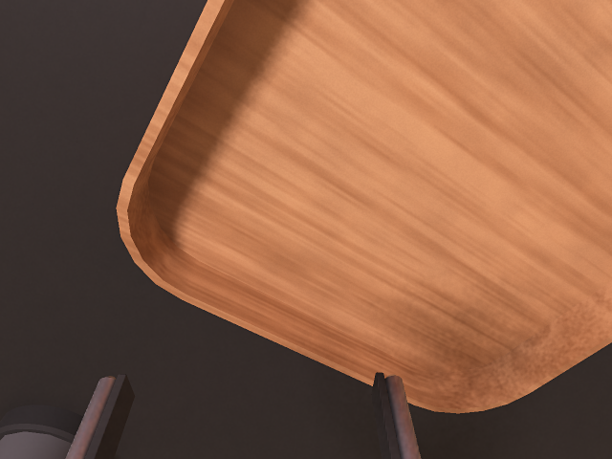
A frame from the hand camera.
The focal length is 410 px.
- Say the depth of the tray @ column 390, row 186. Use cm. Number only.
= 22.9
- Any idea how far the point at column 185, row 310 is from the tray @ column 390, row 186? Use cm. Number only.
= 16.6
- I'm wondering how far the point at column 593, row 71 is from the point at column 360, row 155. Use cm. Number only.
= 11.6
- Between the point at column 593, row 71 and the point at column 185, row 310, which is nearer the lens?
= point at column 593, row 71
